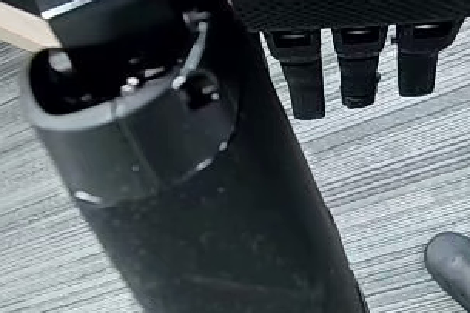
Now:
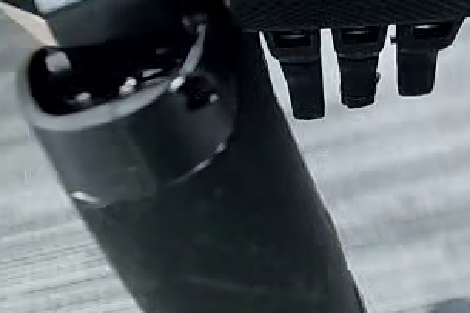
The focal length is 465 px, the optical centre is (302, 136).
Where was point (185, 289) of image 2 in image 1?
on the gripper
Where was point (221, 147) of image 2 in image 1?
on the gripper
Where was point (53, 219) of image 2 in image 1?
hidden
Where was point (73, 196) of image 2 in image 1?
on the gripper
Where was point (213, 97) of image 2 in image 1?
on the gripper
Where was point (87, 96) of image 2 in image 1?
on the gripper
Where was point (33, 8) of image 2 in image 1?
on the gripper
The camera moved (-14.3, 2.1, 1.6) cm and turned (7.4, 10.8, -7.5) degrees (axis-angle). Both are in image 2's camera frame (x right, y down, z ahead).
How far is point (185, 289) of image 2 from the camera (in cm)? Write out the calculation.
In image 1: it moves with the camera, so can't triangulate
Depth by eye ≈ 6.3 cm
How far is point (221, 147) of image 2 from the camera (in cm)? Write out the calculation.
In image 1: it moves with the camera, so can't triangulate
Depth by eye ≈ 5.5 cm
